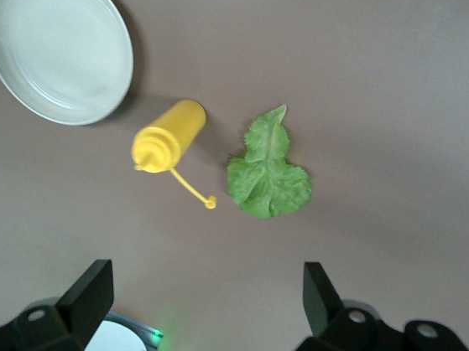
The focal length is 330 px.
Q1. If a vertical line is drawn on the image halfway between the lettuce leaf and the yellow bottle seen at [168, 136], is the lettuce leaf to its left or right?
1: left
2: right
A1. 2

Q2. Would sliding the lettuce leaf leftward in the image start closing the horizontal gap to the yellow bottle seen at [168, 136]?
1: no
2: yes
A2. 2

